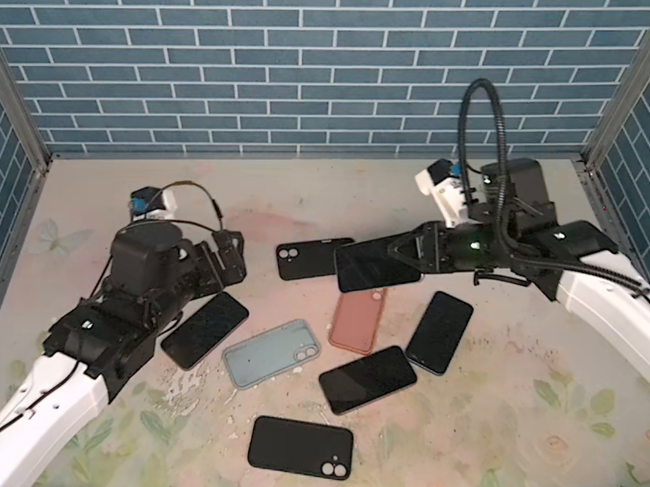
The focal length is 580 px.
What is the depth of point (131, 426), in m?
0.875
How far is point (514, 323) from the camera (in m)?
0.989
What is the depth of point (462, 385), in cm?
92.4
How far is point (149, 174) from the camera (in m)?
1.219
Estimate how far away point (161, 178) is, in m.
1.212
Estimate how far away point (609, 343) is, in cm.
54.7
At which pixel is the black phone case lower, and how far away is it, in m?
(280, 445), 0.856 m
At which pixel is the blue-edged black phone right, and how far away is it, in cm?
(434, 349), 94.0 cm
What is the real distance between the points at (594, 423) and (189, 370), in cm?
63.2
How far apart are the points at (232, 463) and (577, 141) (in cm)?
96.0
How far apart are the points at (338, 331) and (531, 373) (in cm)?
31.8
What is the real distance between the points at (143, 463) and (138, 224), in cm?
43.2
